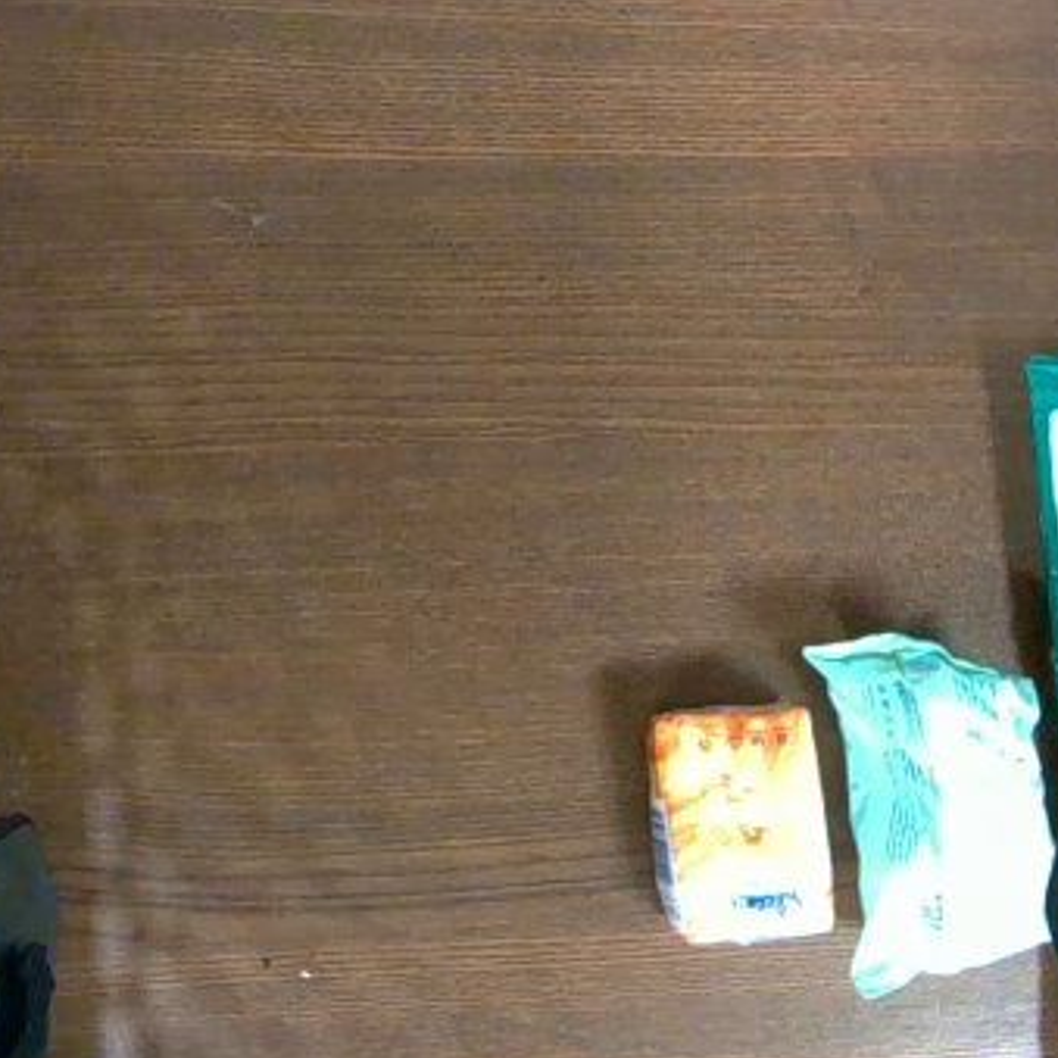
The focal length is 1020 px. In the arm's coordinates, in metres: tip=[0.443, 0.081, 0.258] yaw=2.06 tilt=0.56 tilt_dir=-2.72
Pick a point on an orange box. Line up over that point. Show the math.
Orange box: pixel (738, 806)
Where the gripper would land: (521, 679)
Gap right in the image ≈ 0.072 m
Gap up in the image ≈ -0.039 m
Image right, in the arm's axes = (cos(yaw), sin(yaw)) = (cos(2.06), sin(2.06)) = (-0.470, 0.883)
Image up, in the arm's axes = (-sin(yaw), cos(yaw)) = (-0.883, -0.470)
Move = gap right × image right + gap up × image up = 0.072 × (-0.470, 0.883) + (-0.039) × (-0.883, -0.470) = (0.001, 0.082) m
New position = tip + move = (0.443, 0.081) + (0.001, 0.082) = (0.444, 0.163) m
Length of the move = √(0.001² + 0.082²) = 0.082 m
Lined up before moving (within 0.02 m)? 0.082 ≥ 0.02, so no
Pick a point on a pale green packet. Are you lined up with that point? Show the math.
Pale green packet: pixel (940, 716)
Where the gripper would land: (521, 679)
Gap right in the image ≈ 0.133 m
Gap up in the image ≈ -0.008 m
Image right, in the arm's axes = (cos(yaw), sin(yaw)) = (cos(2.06), sin(2.06)) = (-0.470, 0.883)
Image up, in the arm's axes = (-sin(yaw), cos(yaw)) = (-0.883, -0.470)
Move = gap right × image right + gap up × image up = 0.133 × (-0.470, 0.883) + (-0.008) × (-0.883, -0.470) = (-0.055, 0.121) m
New position = tip + move = (0.443, 0.081) + (-0.055, 0.121) = (0.388, 0.202) m
Length of the move = √((-0.055)² + 0.121²) = 0.133 m
Lined up (within 0.02 m)? 0.133 ≥ 0.02, so no
